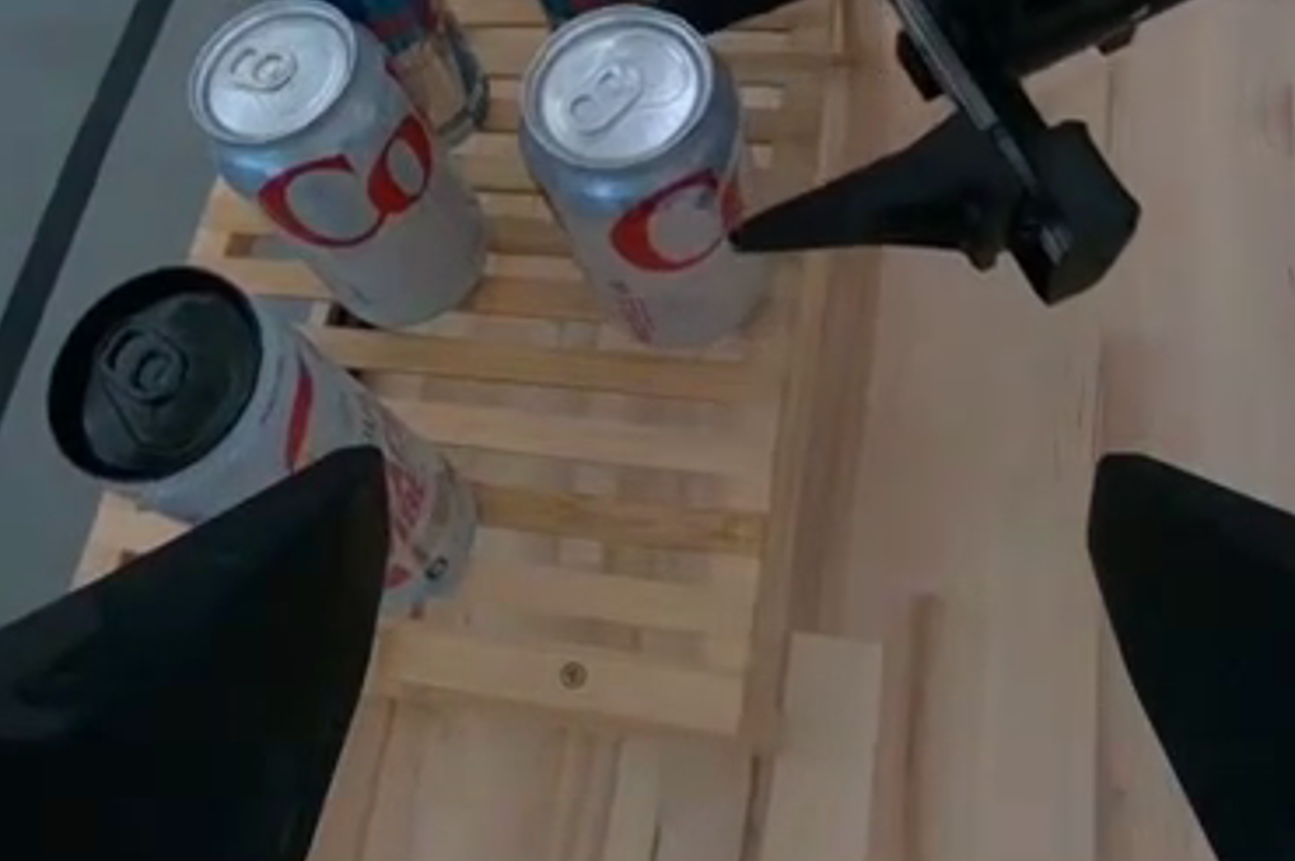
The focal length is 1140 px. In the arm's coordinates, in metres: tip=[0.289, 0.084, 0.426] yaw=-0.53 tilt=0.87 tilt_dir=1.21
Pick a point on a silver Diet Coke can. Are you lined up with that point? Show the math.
Silver Diet Coke can: at (649, 173)
Spot straight below the gripper: (897, 847)
Error right in the image ≈ -0.044 m
Error up in the image ≈ 0.146 m
Image right, in the arm's axes = (cos(yaw), sin(yaw)) = (cos(-0.53), sin(-0.53)) = (0.863, -0.506)
Image up, in the arm's axes = (-sin(yaw), cos(yaw)) = (0.506, 0.863)
Move = error right × image right + error up × image up = -0.044 × (0.863, -0.506) + 0.146 × (0.506, 0.863) = (0.036, 0.148) m
New position = tip + move = (0.289, 0.084) + (0.036, 0.148) = (0.325, 0.232) m
Distance to move = √(0.036² + 0.148²) = 0.152 m
Lined up (within 0.02 m)? 0.152 ≥ 0.02, so no
